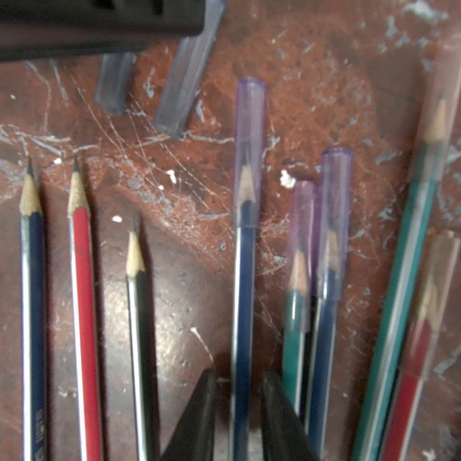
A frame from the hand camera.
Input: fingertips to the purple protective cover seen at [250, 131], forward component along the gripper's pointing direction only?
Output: Estimated 3.2 centimeters.
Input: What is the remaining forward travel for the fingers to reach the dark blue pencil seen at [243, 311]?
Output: 0.9 centimeters ahead.
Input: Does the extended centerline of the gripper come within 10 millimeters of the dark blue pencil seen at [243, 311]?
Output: no
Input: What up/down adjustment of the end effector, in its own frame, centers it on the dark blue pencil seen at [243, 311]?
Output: Move the gripper 2.3 centimeters up.
